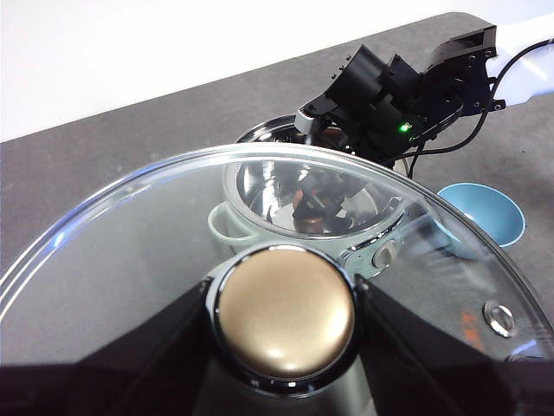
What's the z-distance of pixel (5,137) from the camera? 78.9 cm
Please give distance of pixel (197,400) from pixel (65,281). 8.6 cm
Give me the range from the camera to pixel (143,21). 77.4 cm
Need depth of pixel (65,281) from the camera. 15.9 cm
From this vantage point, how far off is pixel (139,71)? 83.7 cm
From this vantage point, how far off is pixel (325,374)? 9.5 cm
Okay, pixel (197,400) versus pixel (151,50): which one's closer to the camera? pixel (197,400)
